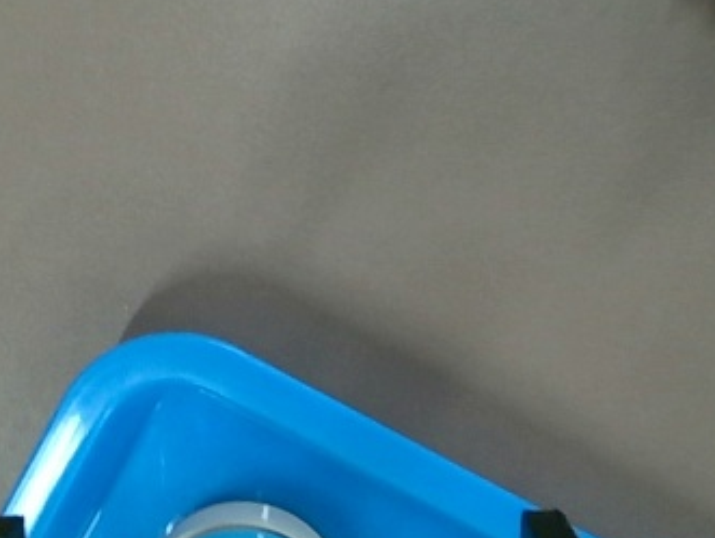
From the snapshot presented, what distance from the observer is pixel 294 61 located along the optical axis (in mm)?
250

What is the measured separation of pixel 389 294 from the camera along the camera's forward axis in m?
0.264

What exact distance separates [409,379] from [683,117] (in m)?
0.118

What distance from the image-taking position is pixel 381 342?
266 mm

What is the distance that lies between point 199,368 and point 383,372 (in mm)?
63

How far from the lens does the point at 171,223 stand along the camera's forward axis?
25.7 cm

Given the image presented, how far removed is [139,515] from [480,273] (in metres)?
0.134

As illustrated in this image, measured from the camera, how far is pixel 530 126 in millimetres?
257

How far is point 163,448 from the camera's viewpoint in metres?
0.267

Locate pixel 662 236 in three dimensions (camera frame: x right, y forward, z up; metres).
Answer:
(0.095, 0.265, 0.010)

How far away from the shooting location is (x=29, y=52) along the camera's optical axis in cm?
24.6

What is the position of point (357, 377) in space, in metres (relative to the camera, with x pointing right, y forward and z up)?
(0.000, 0.268, -0.034)

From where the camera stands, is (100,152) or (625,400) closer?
(100,152)

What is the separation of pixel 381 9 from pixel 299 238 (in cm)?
7.4

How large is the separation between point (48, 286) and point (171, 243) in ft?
0.135

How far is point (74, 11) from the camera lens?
0.245 metres

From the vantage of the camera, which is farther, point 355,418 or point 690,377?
point 690,377

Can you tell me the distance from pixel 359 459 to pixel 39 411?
10.5 centimetres

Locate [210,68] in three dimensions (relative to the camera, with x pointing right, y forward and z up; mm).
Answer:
(-45, 249, 61)

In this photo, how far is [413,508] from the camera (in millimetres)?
276
